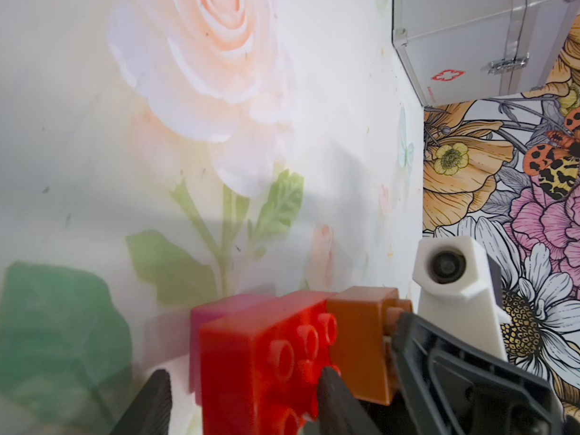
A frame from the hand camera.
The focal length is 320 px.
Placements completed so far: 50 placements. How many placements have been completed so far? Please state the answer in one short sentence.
A total of 50 placements have been completed so far.
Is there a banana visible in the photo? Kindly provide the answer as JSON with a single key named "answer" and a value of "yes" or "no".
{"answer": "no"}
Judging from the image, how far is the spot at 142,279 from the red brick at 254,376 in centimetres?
4 cm
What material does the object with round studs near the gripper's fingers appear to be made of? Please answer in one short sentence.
It appears to be made of plastic.
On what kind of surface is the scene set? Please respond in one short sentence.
The scene is set on a pale surface printed with flowers and leaves.
